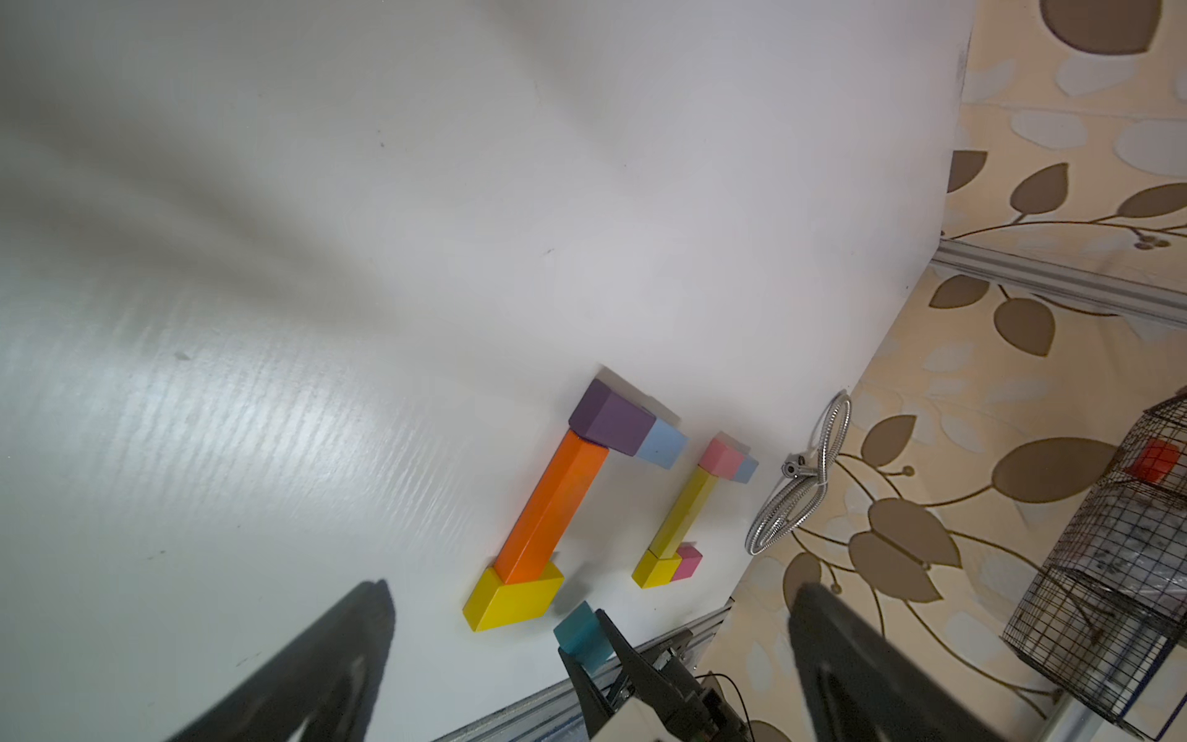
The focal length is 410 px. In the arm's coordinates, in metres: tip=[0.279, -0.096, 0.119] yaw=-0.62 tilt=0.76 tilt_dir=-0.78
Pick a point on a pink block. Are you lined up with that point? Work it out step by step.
Pink block: pixel (690, 558)
Going straight down, the gripper lands at: (403, 393)
Error right in the picture ≈ 0.225 m
Error up in the picture ≈ -0.310 m
Picture right, in the arm's axes = (cos(yaw), sin(yaw)) = (cos(-0.62), sin(-0.62)) = (0.814, -0.581)
Picture up, in the arm's axes = (-sin(yaw), cos(yaw)) = (0.581, 0.814)
Move = error right · picture right + error up · picture up = 0.225 · (0.814, -0.581) + (-0.310) · (0.581, 0.814) = (0.003, -0.383) m
Goal = tip + move = (0.279, -0.096) + (0.003, -0.383) = (0.282, -0.479) m
Length of the move = √(0.003² + (-0.383)²) = 0.383 m
Lined up (within 0.02 m)? 0.383 ≥ 0.02, so no
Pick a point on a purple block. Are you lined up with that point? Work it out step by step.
Purple block: pixel (608, 421)
Going straight down, the gripper lands at: (403, 393)
Error right in the picture ≈ 0.094 m
Error up in the picture ≈ -0.057 m
Picture right, in the arm's axes = (cos(yaw), sin(yaw)) = (cos(-0.62), sin(-0.62)) = (0.814, -0.581)
Picture up, in the arm's axes = (-sin(yaw), cos(yaw)) = (0.581, 0.814)
Move = error right · picture right + error up · picture up = 0.094 · (0.814, -0.581) + (-0.057) · (0.581, 0.814) = (0.043, -0.101) m
Goal = tip + move = (0.279, -0.096) + (0.043, -0.101) = (0.322, -0.197) m
Length of the move = √(0.043² + (-0.101)²) = 0.110 m
Lined up (within 0.02 m)? 0.110 ≥ 0.02, so no
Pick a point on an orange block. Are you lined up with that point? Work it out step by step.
Orange block: pixel (575, 465)
Going straight down, the gripper lands at: (403, 393)
Error right in the picture ≈ 0.073 m
Error up in the picture ≈ -0.076 m
Picture right, in the arm's axes = (cos(yaw), sin(yaw)) = (cos(-0.62), sin(-0.62)) = (0.814, -0.581)
Picture up, in the arm's axes = (-sin(yaw), cos(yaw)) = (0.581, 0.814)
Move = error right · picture right + error up · picture up = 0.073 · (0.814, -0.581) + (-0.076) · (0.581, 0.814) = (0.015, -0.104) m
Goal = tip + move = (0.279, -0.096) + (0.015, -0.104) = (0.294, -0.200) m
Length of the move = √(0.015² + (-0.104)²) = 0.105 m
Lined up (within 0.02 m)? 0.105 ≥ 0.02, so no
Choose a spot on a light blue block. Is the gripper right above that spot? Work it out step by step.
Light blue block: pixel (665, 441)
Going straight down, the gripper lands at: (403, 393)
Error right in the picture ≈ 0.152 m
Error up in the picture ≈ -0.106 m
Picture right, in the arm's axes = (cos(yaw), sin(yaw)) = (cos(-0.62), sin(-0.62)) = (0.814, -0.581)
Picture up, in the arm's axes = (-sin(yaw), cos(yaw)) = (0.581, 0.814)
Move = error right · picture right + error up · picture up = 0.152 · (0.814, -0.581) + (-0.106) · (0.581, 0.814) = (0.062, -0.175) m
Goal = tip + move = (0.279, -0.096) + (0.062, -0.175) = (0.341, -0.271) m
Length of the move = √(0.062² + (-0.175)²) = 0.186 m
Lined up (within 0.02 m)? 0.186 ≥ 0.02, so no
